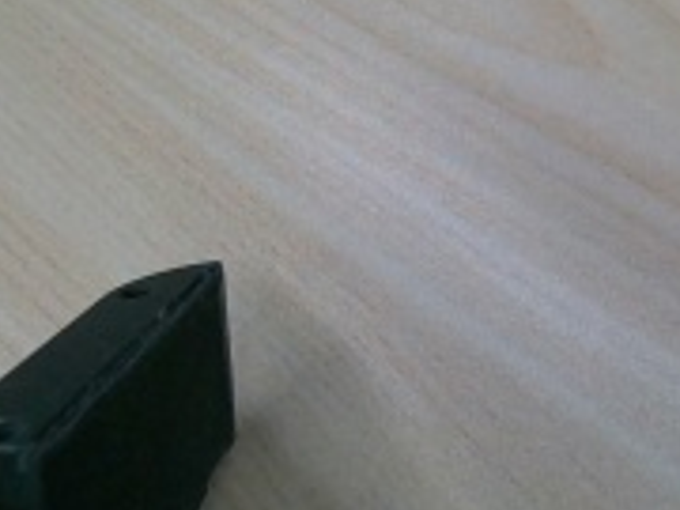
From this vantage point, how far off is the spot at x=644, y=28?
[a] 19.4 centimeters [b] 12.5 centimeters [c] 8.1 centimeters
b

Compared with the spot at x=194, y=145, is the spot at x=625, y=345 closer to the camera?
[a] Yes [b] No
a

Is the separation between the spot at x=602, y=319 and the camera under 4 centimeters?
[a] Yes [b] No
b

